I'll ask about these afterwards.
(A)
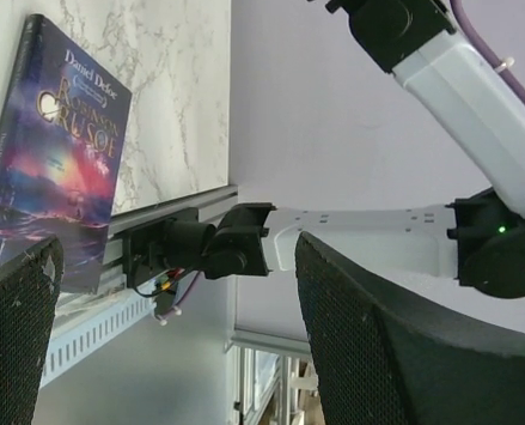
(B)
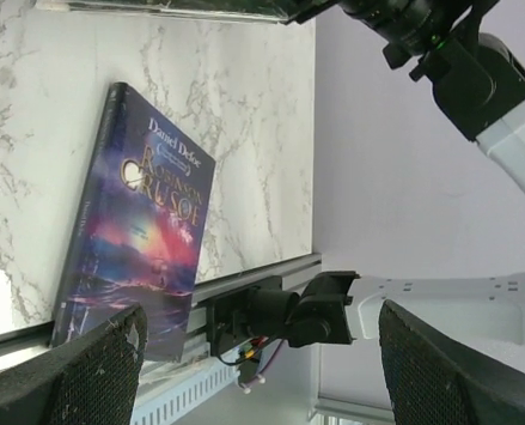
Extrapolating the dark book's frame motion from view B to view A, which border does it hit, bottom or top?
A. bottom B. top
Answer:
B. top
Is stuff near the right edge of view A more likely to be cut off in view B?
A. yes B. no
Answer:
A. yes
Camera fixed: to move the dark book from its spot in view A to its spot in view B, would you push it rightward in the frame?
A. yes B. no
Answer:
A. yes
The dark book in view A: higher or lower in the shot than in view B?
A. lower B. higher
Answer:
B. higher
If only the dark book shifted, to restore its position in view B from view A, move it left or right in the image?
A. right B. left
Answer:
A. right
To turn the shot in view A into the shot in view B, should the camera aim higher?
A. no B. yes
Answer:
B. yes
